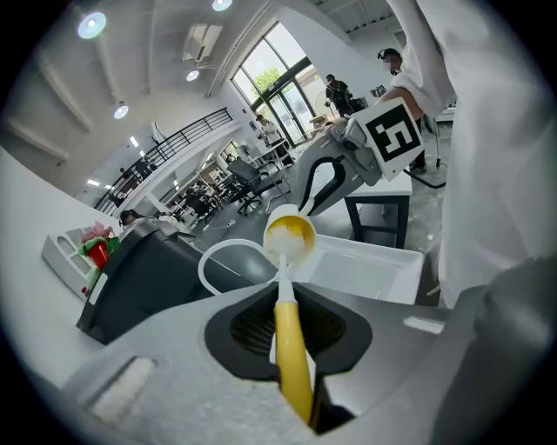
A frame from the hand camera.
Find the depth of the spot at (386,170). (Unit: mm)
Maybe 137 millimetres.
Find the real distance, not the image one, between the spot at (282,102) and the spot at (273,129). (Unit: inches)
90.0 inches or so.
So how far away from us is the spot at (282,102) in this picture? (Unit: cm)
Somewhere near 402.6 centimetres.
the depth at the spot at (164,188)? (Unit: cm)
Close to 422.4 centimetres.
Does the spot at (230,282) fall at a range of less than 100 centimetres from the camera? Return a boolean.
true
